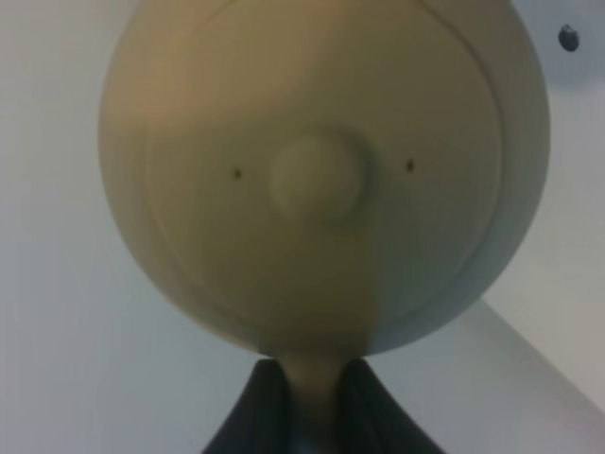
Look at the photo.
Comparing the spot at pixel column 506, row 409 and the spot at pixel column 561, row 46, the smaller distance from the camera belongs to the spot at pixel column 561, row 46.
In this image, the depth of the spot at pixel column 83, row 271 is roughly 12.8in.
The spot at pixel column 62, row 277 lies at roughly 12.7in from the camera.
In this photo, of the spot at pixel column 509, row 423 and the spot at pixel column 48, row 89, the one closer to the camera is the spot at pixel column 48, row 89.
Looking through the camera, the spot at pixel column 45, row 291 is about 12.7in away.
The spot at pixel column 83, row 271 and the spot at pixel column 561, row 46 sit about 10.3in from each other.
